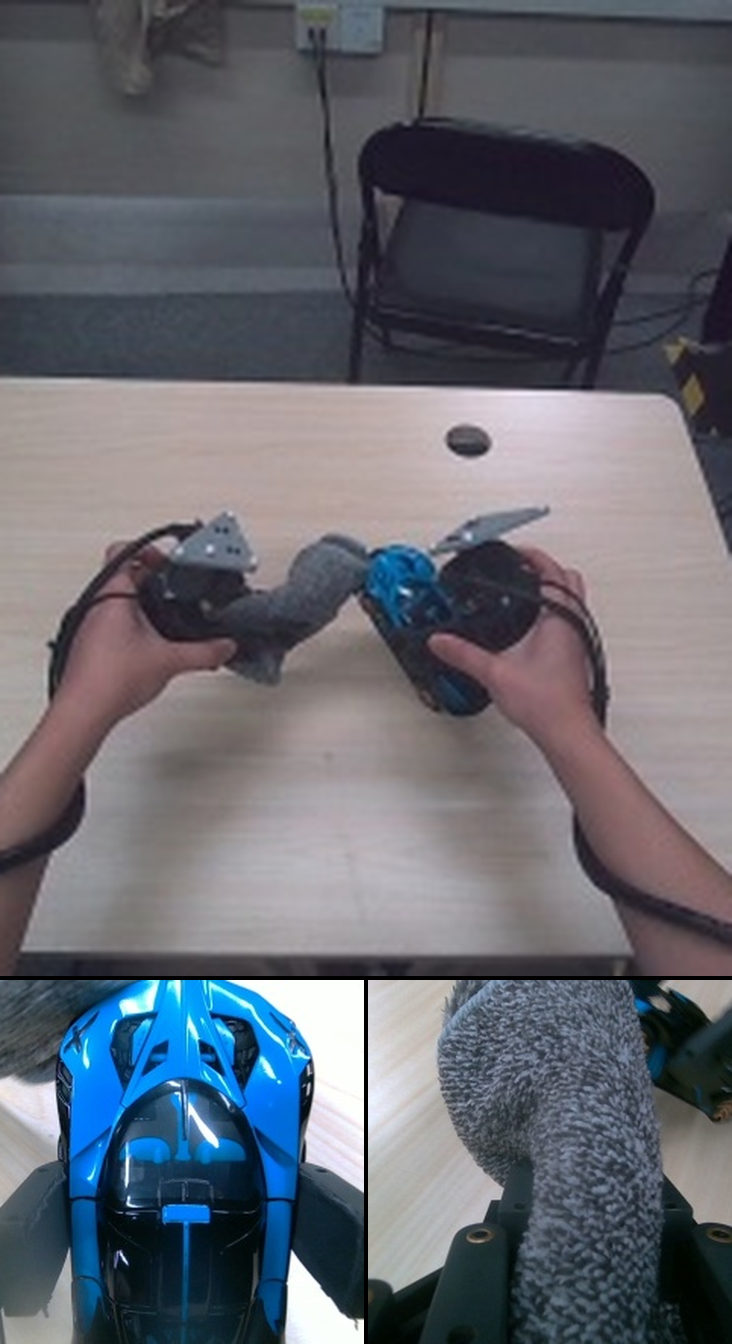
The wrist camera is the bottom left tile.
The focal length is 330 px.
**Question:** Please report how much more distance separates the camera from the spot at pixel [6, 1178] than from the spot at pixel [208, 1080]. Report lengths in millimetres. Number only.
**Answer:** 102

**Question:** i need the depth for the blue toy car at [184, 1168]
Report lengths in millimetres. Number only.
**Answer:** 76

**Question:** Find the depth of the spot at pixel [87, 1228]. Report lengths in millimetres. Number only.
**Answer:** 78

